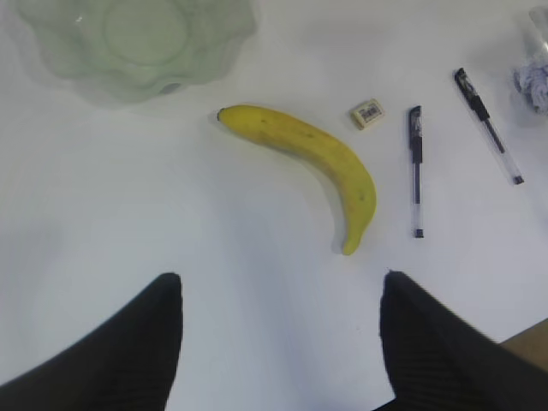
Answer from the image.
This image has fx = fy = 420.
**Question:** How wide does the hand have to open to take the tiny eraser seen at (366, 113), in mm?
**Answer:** About 25 mm, judging by the image.

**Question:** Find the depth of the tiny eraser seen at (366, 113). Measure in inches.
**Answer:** The tiny eraser seen at (366, 113) sits about 18.1 in away.

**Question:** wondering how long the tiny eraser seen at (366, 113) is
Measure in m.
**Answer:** It's 0.035 m long.

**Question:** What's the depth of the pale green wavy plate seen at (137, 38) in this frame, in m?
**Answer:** Depth: 0.457 m.

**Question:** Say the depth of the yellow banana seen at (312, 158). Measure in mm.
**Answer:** Looks like 425 mm.

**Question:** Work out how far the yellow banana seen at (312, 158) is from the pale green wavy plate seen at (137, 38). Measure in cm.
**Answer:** The distance is about 22.9 cm.

